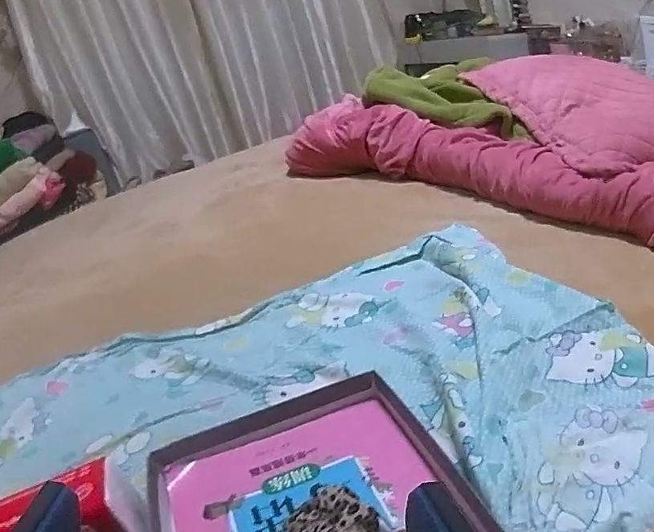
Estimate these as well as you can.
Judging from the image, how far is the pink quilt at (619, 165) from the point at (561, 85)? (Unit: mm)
About 380 millimetres.
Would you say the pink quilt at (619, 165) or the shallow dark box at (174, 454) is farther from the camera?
I think the pink quilt.
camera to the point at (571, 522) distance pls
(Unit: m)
0.286 metres, roughly.
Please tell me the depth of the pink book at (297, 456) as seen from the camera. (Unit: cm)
Estimated at 40.4 centimetres.
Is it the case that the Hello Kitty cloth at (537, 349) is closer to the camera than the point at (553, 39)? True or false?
True.
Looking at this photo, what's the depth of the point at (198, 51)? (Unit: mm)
It's about 2661 millimetres away.
